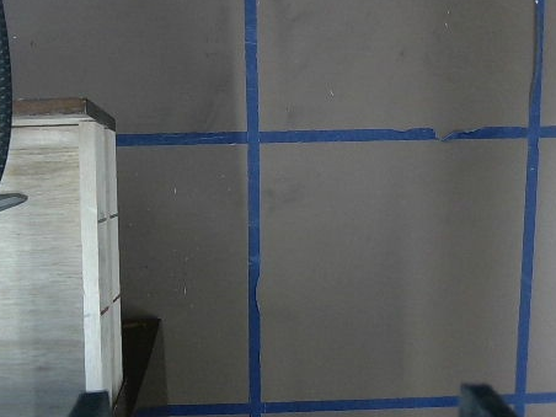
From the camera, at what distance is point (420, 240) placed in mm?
497

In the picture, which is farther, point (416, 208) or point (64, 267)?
point (416, 208)

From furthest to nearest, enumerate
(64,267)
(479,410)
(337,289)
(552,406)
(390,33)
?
(552,406) → (337,289) → (390,33) → (64,267) → (479,410)

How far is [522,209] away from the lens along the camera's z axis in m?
0.50

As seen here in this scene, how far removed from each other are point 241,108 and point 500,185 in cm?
22.8

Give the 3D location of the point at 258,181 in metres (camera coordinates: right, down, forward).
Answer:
(-0.016, -0.023, 0.475)

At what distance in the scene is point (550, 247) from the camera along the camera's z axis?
0.51 metres

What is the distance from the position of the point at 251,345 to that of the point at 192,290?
0.230 ft

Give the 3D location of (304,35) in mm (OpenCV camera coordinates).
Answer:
(21, -140, 460)

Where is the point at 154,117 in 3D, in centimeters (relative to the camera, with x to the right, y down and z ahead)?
(-10.1, -7.4, 45.8)

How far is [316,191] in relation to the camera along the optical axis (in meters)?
0.48

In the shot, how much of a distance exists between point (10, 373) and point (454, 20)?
421 mm

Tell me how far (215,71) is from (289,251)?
0.530 ft

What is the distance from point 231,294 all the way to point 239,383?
0.08 meters

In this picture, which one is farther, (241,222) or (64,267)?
(241,222)

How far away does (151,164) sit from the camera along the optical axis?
0.46 metres

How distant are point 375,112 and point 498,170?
117 mm

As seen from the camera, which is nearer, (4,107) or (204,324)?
(4,107)

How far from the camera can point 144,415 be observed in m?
0.50

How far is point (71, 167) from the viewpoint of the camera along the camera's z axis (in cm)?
35.2

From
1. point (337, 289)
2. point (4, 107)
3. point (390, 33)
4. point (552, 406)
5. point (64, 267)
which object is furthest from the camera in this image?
point (552, 406)

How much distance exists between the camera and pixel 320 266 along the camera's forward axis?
492mm

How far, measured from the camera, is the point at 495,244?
50.5 centimetres
